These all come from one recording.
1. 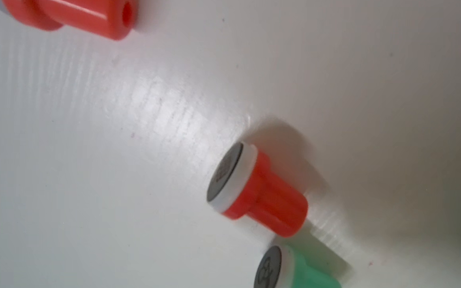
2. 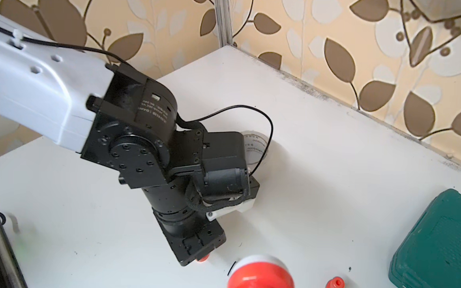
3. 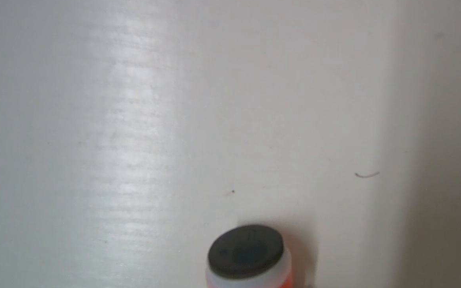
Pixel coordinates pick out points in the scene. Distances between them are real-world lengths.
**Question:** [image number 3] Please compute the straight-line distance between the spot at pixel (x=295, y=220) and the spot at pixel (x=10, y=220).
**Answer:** 104 millimeters

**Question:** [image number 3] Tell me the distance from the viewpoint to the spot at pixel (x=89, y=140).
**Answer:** 99 millimeters

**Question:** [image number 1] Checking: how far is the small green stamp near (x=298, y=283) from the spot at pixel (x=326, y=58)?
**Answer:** 80 millimeters

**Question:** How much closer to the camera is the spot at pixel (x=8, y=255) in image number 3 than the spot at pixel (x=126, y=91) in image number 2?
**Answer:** 155 millimeters

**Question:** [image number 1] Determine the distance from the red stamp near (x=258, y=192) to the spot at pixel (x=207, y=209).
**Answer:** 39 millimeters

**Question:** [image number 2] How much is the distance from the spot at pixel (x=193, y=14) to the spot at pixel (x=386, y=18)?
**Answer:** 562 millimeters

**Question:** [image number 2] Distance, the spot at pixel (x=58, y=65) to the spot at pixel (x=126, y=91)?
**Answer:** 52 millimeters

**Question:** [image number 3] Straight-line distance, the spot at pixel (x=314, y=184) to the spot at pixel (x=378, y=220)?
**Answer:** 26 millimeters

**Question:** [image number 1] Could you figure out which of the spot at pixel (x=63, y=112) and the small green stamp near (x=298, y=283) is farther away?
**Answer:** the spot at pixel (x=63, y=112)

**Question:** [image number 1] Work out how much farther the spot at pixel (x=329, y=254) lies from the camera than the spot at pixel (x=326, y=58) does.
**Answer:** 26 millimeters

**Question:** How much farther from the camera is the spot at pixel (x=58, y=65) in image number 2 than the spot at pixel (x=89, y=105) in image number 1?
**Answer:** 108 millimeters

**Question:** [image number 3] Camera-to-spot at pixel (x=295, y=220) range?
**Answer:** 91 millimeters

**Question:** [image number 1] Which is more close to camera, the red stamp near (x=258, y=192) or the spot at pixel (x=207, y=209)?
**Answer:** the red stamp near (x=258, y=192)

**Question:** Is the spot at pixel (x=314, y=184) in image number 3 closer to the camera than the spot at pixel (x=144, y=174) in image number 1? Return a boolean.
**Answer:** true

